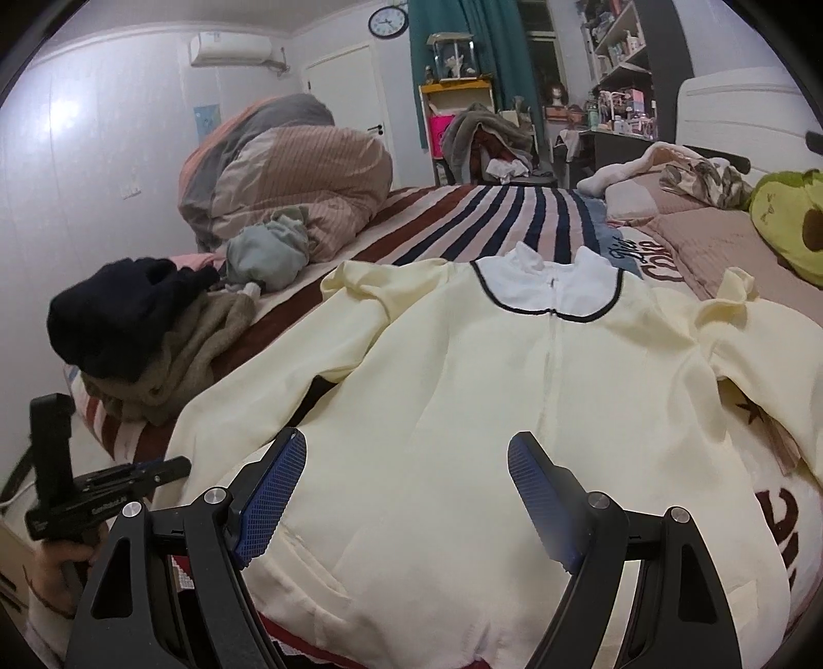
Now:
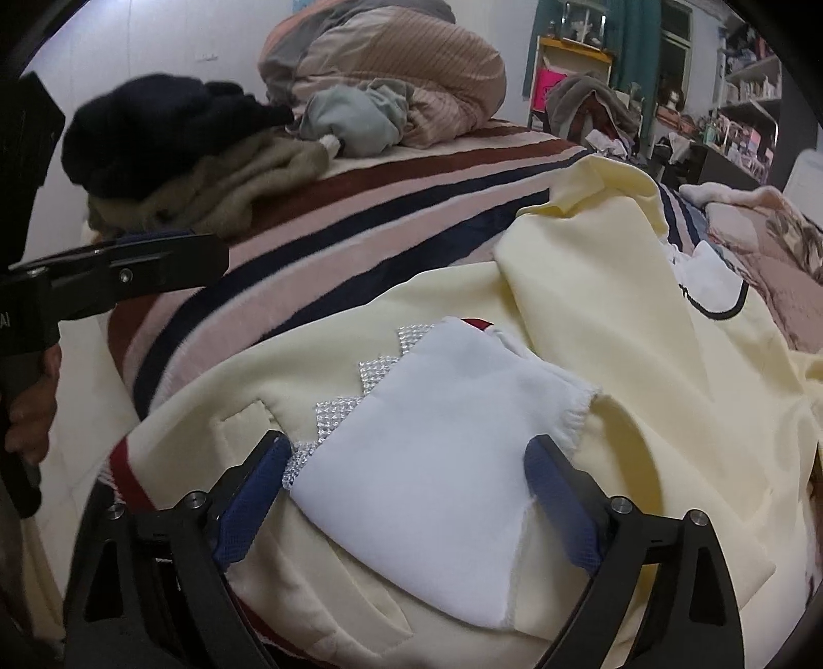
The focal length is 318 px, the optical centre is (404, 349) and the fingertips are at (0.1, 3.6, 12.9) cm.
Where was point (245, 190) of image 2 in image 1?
[202, 357]
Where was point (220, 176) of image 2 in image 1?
[180, 347]
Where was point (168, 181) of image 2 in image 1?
[148, 364]
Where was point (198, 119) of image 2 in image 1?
[152, 315]
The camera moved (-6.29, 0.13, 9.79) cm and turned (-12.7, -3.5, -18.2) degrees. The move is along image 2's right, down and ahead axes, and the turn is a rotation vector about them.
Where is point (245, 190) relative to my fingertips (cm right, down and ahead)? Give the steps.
In image 1: (202, 357)
Lens distortion: too large to triangulate
Depth by eye ≈ 21.9 cm
Right of the camera ≈ -13.5 cm
Down from the camera ≈ -13.4 cm
Offset = (right, down, depth) - fingertips = (-13.5, -13.4, 21.9) - (0.1, 3.6, 12.9) = (-13.6, -17.0, 9.0) cm
Is that point where the fingertips would close? no
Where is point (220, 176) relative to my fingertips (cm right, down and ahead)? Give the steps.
In image 1: (180, 347)
Lens distortion: too large to triangulate
Depth by eye ≈ 21.6 cm
Right of the camera ≈ -16.4 cm
Down from the camera ≈ -15.4 cm
Offset = (right, down, depth) - fingertips = (-16.4, -15.4, 21.6) - (0.1, 3.6, 12.9) = (-16.5, -19.0, 8.7) cm
Is that point where the fingertips would close? no
